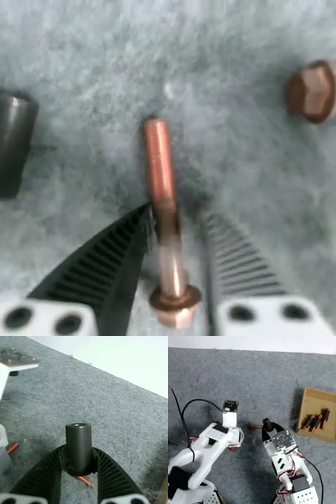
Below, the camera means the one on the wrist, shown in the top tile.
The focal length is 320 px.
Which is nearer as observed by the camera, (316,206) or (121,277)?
(121,277)

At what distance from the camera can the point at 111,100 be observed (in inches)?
4.18

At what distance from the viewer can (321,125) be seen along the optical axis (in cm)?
11.2

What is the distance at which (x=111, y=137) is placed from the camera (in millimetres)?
109

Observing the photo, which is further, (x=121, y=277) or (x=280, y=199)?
(x=280, y=199)

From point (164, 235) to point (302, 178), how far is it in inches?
2.12

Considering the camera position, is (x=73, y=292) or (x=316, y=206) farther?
(x=316, y=206)

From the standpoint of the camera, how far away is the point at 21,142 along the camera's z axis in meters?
0.103

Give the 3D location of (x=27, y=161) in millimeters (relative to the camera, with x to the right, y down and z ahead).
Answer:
(-50, -2, 110)

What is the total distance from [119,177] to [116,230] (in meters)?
0.019

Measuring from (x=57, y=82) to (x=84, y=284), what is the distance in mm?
64

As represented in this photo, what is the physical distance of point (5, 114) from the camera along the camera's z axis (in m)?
0.098

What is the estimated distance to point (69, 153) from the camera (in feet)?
0.361

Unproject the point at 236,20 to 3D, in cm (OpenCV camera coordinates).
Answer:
(2.2, -4.7, 10.1)

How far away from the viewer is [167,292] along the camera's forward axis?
0.381 ft

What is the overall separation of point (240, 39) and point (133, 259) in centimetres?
8.0

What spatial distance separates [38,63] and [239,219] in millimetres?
88

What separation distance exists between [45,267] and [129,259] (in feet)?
0.130

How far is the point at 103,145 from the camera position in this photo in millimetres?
110

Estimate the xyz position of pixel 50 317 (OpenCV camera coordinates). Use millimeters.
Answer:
(-27, 34, 72)

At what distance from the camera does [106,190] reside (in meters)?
0.114
